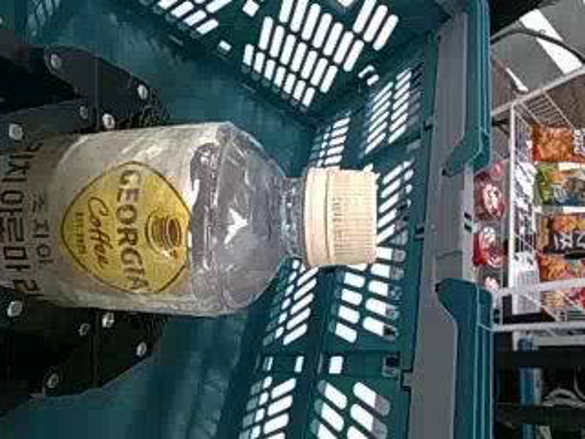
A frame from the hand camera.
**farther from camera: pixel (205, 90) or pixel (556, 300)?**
Pixel (556, 300).

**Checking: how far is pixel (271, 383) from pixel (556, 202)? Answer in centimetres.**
Roughly 118.6 cm.

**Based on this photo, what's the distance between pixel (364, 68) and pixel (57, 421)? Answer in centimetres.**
Roughly 41.1 cm.

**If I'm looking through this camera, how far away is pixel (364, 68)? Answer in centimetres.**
Roughly 41.5 cm.

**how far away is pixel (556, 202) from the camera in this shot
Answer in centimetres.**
Roughly 116.2 cm.

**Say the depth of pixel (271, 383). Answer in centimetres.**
Roughly 33.9 cm.

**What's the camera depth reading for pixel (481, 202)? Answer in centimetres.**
Roughly 137.8 cm.

